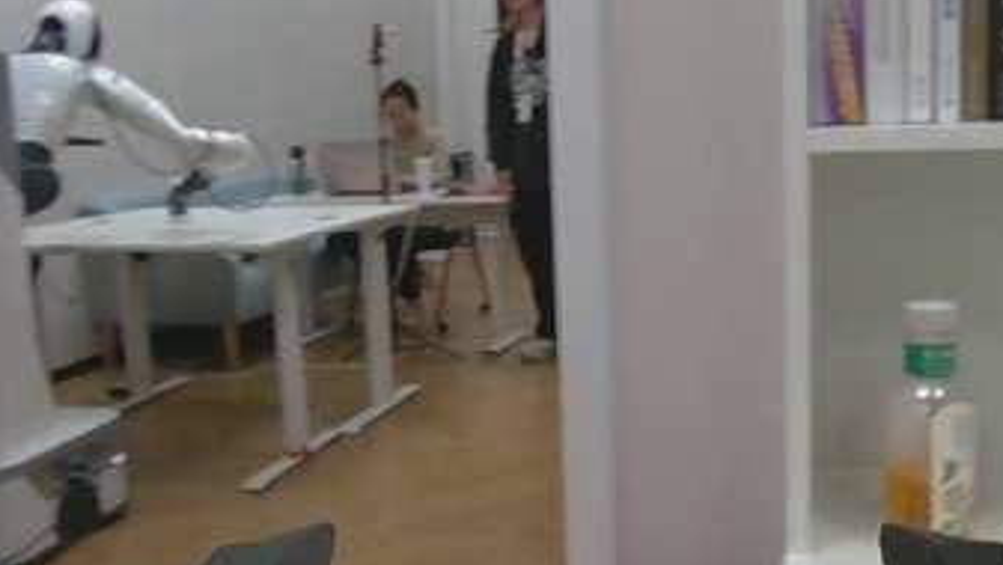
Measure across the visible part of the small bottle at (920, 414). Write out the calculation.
Physical span ≈ 6.6 cm
Edges: (889, 413), (975, 417)
Span in the image = √((975 - 889)² + (417 - 413)²) = 86 px
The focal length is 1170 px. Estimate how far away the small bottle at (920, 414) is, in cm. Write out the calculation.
Depth = focal length · physical span / span in the image = 1170 · 6.6 / 86 = 89.8 cm
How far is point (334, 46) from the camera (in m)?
5.354
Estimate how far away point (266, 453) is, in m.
3.745
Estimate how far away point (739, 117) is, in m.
1.145
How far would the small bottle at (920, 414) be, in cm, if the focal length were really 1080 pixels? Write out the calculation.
Depth = focal length · physical span / span in the image = 1080 · 6.6 / 86 = 82.9 cm
